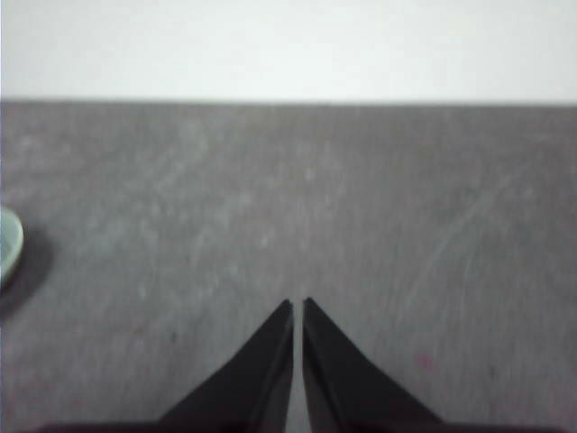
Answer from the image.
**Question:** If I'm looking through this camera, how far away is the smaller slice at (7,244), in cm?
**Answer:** The camera is 33.9 centimetres from the smaller slice at (7,244).

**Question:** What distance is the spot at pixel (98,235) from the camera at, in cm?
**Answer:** 37.3 centimetres.

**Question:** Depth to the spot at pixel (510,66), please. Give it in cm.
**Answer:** Around 64.1 centimetres.

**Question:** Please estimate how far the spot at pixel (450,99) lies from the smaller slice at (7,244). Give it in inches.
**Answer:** ~25.2 inches

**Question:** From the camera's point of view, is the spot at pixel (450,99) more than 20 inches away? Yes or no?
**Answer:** yes

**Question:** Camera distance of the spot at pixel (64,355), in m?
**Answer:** The depth is 0.259 metres.

